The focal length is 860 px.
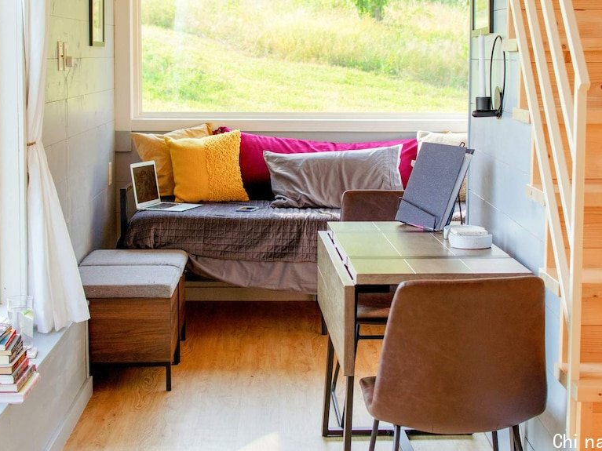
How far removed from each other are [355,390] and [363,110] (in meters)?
2.18

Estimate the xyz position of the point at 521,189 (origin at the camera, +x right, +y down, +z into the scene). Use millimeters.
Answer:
(699, -114, 2711)

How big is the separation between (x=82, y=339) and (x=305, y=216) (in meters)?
1.43

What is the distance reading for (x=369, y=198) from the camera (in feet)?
11.8

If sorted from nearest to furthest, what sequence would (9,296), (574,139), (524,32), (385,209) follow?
(574,139), (524,32), (9,296), (385,209)

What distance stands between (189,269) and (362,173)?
43.1 inches

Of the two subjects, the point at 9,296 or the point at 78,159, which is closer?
the point at 9,296

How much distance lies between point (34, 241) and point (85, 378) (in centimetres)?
73

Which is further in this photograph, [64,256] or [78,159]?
[78,159]

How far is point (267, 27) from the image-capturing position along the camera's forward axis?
17.2 ft

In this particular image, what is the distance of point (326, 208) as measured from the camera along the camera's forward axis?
15.3 ft

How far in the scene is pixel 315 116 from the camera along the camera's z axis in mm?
5277

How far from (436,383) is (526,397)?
24cm

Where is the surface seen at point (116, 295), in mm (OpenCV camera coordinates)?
(-754, 286, 3500)

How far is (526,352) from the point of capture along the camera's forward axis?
217 centimetres

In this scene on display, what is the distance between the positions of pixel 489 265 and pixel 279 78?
2.98 metres

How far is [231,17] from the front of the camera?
5.22m

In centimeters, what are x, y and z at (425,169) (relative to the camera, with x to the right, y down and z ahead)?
(46, -20, 312)

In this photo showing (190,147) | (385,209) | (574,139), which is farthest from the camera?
(190,147)

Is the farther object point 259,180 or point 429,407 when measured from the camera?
point 259,180

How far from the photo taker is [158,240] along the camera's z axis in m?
4.36

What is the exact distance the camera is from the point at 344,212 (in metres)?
3.62

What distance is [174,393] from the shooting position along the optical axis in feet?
11.8
